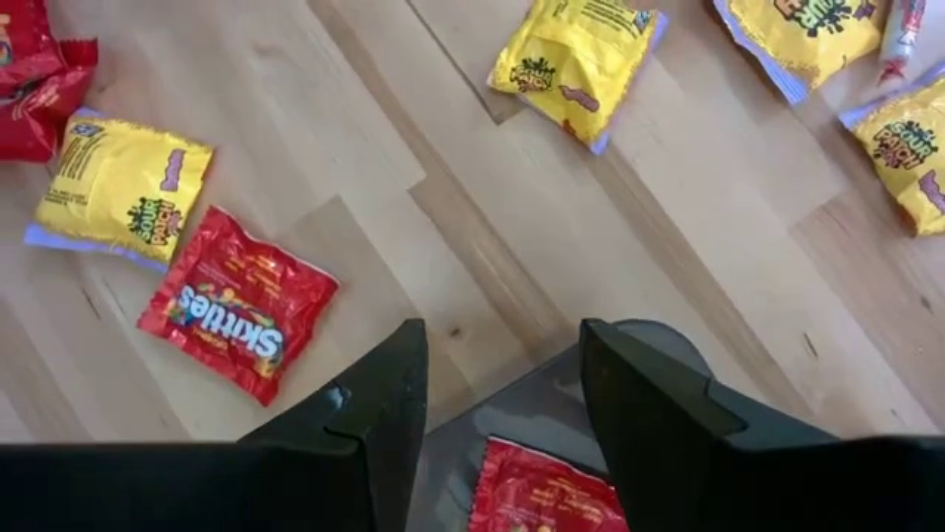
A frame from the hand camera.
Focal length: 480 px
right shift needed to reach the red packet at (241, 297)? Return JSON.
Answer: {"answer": false}
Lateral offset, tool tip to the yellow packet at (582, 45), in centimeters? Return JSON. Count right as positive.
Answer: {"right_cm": 4.2}
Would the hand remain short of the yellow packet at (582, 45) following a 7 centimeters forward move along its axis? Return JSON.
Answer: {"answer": true}
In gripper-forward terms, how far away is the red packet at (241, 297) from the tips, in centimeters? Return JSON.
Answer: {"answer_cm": 12.2}
